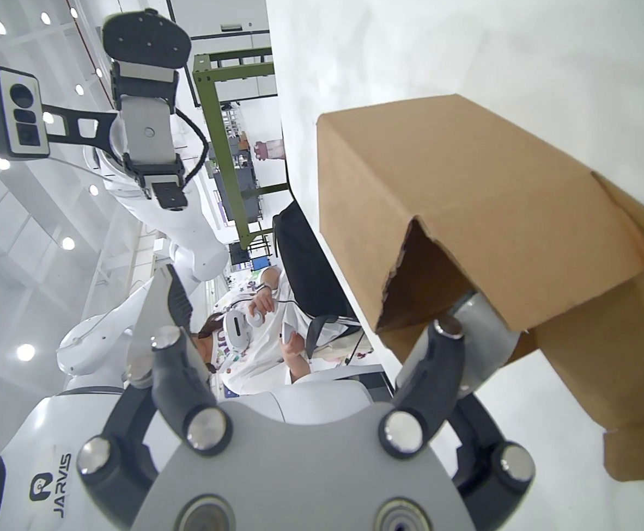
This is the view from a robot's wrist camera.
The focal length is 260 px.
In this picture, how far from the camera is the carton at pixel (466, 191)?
85 millimeters

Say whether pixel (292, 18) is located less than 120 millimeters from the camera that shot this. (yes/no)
no

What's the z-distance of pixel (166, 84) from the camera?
194 millimeters

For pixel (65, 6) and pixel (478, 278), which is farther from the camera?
pixel (65, 6)

